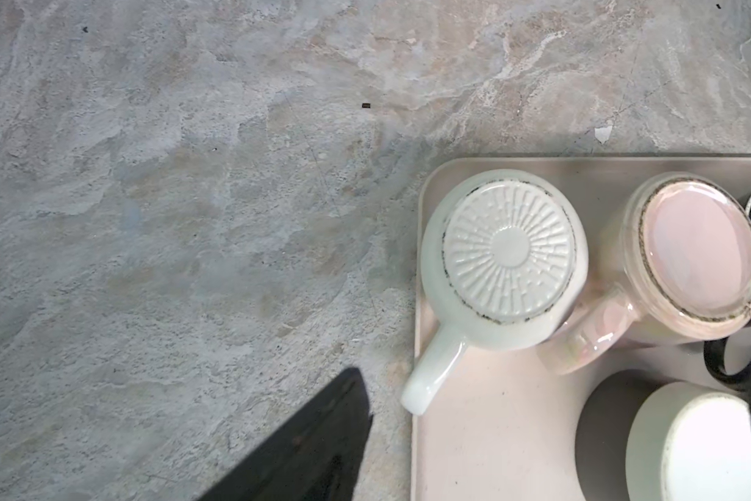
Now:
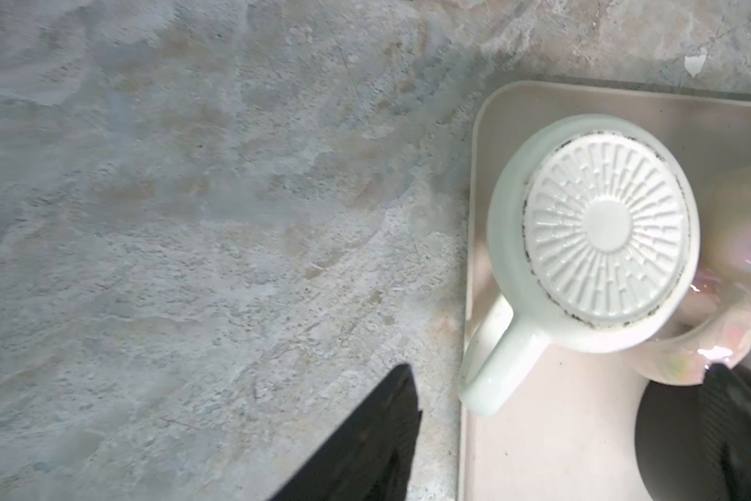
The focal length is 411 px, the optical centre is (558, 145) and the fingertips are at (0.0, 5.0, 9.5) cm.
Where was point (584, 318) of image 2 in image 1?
[492, 317]
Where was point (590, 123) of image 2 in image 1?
[494, 174]
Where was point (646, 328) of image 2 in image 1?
[544, 322]
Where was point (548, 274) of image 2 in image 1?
[463, 286]
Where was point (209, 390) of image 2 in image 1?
[188, 445]
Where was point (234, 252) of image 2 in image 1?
[218, 320]
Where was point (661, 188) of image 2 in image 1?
[551, 216]
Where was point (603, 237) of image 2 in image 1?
[507, 256]
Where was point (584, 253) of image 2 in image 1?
[492, 269]
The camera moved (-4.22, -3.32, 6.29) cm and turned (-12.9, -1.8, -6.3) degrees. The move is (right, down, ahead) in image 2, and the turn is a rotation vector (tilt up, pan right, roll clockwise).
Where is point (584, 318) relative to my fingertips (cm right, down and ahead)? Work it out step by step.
Same point in image 1: (492, 317)
Lens distortion: small
Corrected for the turn = (492, 317) rotated by (12.9, 1.8, 6.3) degrees = (497, 209)
Shift in y = 209 − 318 = -109 px
Pixels from centre = 209 − 145 = 64 px
Depth = (focal length × move down − pixels from centre × move ahead) ÷ shift = (411 × (-3.32) − 64 × 6.29) ÷ (-109) = (-1364.52 − 402.56) ÷ (-109) = -1767.08 ÷ (-109) = 16.2 cm
Right of the camera ≈ 1.0 cm
Down from the camera ≈ 6.3 cm
Offset = (right, down, depth) − fingertips = (1.0, 6.3, 16.2) − (0.0, 5.0, 9.5) = (1.0, 1.3, 6.7) cm
If I closed now, would that point be between the fingertips? no
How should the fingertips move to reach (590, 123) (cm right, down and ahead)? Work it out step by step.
Same point in image 1: (494, 174)
Lens distortion: small
Corrected for the turn = (494, 174) rotated by (12.9, 1.8, 6.3) degrees = (509, 75)
Shift in x = 509 − 590 = -81 px
Pixels from centre = 509 − 558 = -49 px
Depth = (focal length × move right − pixels from centre × move ahead) ÷ shift = (411 × (-4.22) − (-49) × 6.29) ÷ (-81) = (-1734.42 − (-308.21)) ÷ (-81) = -1426.21 ÷ (-81) = 17.6 cm
Right of the camera = (x − centre x) × depth ÷ focal length = (590 − 558) × 17.6 ÷ 411 = 1.4 cm
Down from the camera = (y − centre y) × depth ÷ focal length = (123 − 145) × 17.6 ÷ 411 = -0.9 cm
Offset = (right, down, depth) − fingertips = (1.4, -0.9, 17.6) − (0.0, 5.0, 9.5) = (1.4, -5.9, 8.1) cm
If I closed now, would that point be between the fingertips? no
